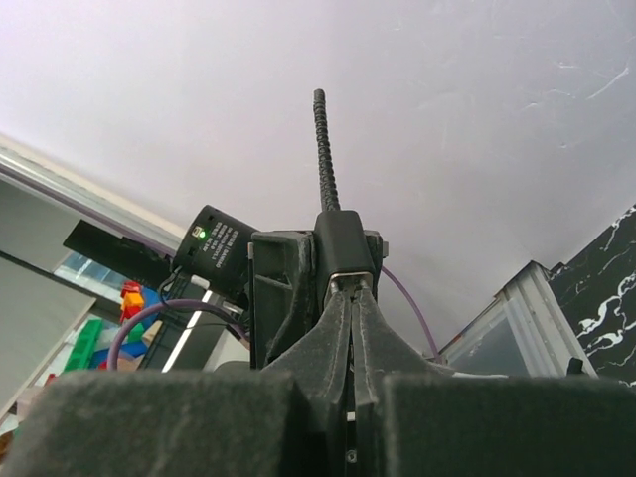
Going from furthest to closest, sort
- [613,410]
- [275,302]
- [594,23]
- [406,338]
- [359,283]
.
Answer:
[406,338], [594,23], [275,302], [359,283], [613,410]

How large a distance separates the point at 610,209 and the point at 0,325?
2.95 m

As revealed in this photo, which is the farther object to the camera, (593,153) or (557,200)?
(557,200)

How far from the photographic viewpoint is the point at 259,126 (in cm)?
62.6

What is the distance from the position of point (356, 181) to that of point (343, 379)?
592 millimetres

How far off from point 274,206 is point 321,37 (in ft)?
0.85

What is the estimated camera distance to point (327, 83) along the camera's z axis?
58.5 centimetres

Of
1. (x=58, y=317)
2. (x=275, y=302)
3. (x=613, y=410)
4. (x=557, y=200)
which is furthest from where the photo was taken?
(x=58, y=317)

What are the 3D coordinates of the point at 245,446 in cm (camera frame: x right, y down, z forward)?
(-0.5, 1.5, 3.1)

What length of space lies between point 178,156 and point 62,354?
2385 mm

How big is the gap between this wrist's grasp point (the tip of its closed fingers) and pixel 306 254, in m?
0.03

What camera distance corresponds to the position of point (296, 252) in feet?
0.55

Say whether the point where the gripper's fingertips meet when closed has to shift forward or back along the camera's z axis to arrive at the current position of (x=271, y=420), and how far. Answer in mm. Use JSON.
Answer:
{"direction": "back", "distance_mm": 113}

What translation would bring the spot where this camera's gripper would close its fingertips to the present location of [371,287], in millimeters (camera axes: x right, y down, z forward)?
(7, -3, 0)

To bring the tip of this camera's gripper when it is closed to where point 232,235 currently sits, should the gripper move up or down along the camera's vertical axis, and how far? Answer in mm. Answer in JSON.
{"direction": "up", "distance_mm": 23}

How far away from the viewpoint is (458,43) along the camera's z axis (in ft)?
1.76

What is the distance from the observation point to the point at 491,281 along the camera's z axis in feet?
2.42

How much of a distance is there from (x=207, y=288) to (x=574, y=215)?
593mm

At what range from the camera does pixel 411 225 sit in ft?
2.27

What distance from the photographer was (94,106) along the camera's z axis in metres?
0.64

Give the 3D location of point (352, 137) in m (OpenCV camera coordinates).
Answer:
(0.051, -0.145, 0.622)

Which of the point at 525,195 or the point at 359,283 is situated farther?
the point at 525,195

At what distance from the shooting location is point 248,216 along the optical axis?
71.2 cm

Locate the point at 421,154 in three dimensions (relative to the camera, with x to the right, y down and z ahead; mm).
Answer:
(153, -123, 624)

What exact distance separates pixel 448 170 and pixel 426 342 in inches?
14.42

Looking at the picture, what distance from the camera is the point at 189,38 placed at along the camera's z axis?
57.3cm

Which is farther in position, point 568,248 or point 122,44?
point 568,248
